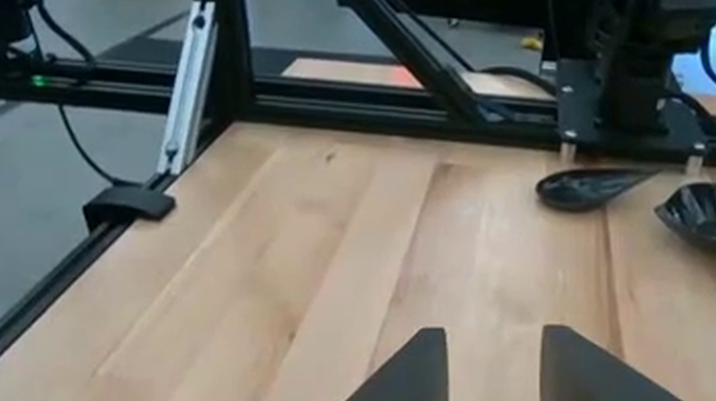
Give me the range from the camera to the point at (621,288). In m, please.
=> 0.401 meters.
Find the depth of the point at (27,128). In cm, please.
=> 265.7 centimeters.
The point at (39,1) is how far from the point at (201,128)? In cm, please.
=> 23.2 centimeters.
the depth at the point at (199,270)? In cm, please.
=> 43.2 centimeters.
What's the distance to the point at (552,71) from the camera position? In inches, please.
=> 27.8 inches.
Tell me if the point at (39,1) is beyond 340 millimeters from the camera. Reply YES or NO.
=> YES.
